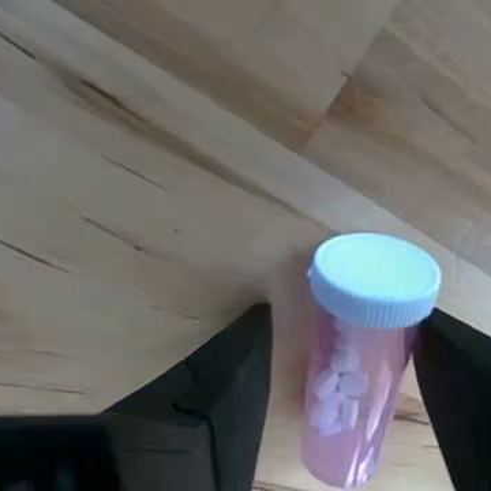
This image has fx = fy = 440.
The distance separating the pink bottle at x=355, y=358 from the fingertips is 0.020 m.
